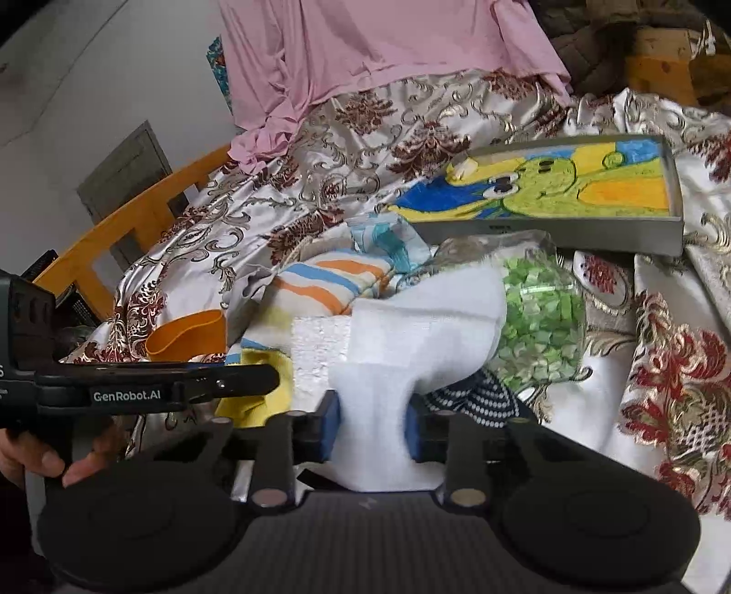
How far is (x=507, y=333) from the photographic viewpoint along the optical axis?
0.652 ft

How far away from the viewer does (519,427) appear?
0.267ft

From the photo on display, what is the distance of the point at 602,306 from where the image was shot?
0.230m

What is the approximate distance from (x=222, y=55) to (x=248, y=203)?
1.024 metres

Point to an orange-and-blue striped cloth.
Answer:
[329, 279]

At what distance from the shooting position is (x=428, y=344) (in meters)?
0.144

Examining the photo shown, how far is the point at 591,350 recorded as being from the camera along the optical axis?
0.687 ft

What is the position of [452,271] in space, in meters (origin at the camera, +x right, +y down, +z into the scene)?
(0.050, -0.028, 0.200)

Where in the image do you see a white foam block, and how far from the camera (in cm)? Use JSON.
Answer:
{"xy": [315, 352], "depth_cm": 15.9}

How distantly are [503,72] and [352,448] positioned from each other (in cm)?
87.2

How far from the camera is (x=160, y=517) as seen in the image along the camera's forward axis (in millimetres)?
42

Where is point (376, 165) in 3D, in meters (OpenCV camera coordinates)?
(0.014, -0.298, 0.619)

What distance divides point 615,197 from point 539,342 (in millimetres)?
242

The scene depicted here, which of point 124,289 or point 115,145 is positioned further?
point 115,145

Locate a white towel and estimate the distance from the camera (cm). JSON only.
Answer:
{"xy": [411, 347], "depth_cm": 14.4}

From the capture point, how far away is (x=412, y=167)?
602mm

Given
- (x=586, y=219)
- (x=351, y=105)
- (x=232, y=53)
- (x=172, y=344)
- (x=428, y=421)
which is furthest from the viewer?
(x=232, y=53)

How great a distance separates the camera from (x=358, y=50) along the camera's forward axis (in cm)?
86.7

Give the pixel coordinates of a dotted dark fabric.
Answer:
(475, 398)

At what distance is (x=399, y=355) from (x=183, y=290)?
0.342 meters

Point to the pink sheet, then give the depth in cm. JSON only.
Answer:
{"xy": [388, 46], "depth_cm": 82.0}
